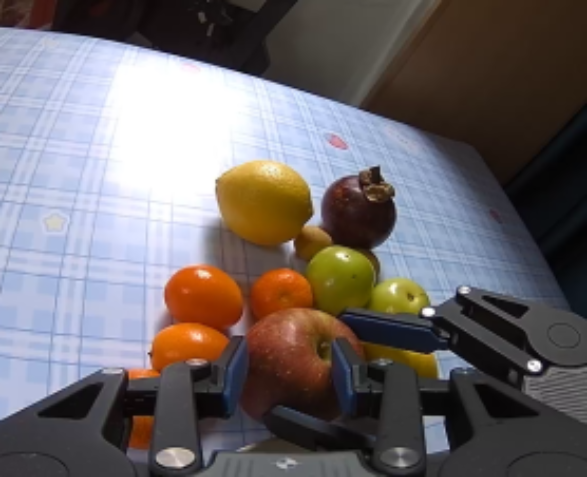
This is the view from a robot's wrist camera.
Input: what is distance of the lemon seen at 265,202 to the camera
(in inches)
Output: 9.1 in.
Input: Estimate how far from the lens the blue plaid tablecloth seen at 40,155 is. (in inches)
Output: 8.8 in.
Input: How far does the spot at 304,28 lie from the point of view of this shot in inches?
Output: 44.4 in.
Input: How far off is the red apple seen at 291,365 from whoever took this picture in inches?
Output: 5.4 in.
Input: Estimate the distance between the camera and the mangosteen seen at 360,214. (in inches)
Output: 10.7 in.
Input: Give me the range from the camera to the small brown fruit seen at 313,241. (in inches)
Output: 10.4 in.
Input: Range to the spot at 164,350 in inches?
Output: 6.5 in.
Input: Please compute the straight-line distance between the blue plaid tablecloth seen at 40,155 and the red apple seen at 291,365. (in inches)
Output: 8.8 in.
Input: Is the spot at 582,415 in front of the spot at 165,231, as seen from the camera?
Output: Yes.
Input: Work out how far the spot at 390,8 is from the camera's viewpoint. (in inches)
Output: 40.5 in.
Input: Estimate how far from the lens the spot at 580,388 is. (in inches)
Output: 4.7 in.
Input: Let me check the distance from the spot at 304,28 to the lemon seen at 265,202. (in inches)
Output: 44.2 in.
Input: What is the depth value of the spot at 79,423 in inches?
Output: 2.5 in.
